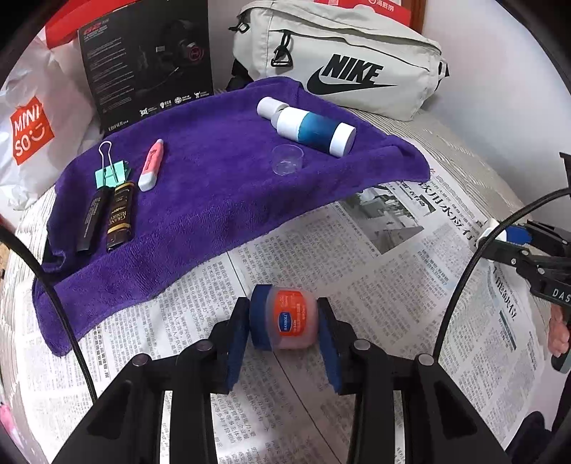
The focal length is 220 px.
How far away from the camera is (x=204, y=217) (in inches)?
4.63

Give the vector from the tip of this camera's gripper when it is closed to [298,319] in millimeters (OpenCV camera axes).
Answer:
(8, 1, -24)

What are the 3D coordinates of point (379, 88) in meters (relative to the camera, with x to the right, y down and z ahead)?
(0.155, -0.254, 0.255)

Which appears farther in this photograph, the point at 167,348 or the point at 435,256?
the point at 435,256

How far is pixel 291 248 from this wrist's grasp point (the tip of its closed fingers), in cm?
4.1

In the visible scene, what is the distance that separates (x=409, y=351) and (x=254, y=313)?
98 millimetres

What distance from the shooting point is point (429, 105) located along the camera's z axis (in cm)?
42.7

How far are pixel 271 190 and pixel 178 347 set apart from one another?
11.0cm

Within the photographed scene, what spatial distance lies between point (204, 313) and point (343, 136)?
0.601 feet

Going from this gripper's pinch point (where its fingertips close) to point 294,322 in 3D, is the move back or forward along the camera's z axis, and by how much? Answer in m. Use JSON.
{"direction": "back", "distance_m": 0.025}

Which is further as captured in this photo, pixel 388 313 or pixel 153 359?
pixel 388 313

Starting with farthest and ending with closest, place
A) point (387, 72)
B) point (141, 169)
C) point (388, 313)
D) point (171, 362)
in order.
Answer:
point (387, 72) → point (141, 169) → point (388, 313) → point (171, 362)

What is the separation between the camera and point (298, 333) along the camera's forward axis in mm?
105

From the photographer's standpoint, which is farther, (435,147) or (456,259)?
(435,147)

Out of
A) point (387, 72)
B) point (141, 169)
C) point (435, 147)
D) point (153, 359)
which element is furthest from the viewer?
point (435, 147)

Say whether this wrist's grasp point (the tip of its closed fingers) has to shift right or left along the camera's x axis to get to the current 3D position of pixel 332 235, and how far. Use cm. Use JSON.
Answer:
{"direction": "right", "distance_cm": 3.7}

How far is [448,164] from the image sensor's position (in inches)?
9.42

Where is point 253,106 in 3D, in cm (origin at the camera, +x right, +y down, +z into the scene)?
(-4.0, -19.4, 25.4)

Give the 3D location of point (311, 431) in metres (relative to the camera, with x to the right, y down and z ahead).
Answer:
(0.015, 0.097, 0.085)

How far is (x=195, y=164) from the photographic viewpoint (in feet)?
0.634

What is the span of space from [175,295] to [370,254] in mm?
138

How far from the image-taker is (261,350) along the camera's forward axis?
0.360 ft

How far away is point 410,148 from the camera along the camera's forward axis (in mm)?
172

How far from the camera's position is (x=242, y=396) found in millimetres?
97

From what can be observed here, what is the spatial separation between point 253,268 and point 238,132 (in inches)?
6.86

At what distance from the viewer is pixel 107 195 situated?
161mm
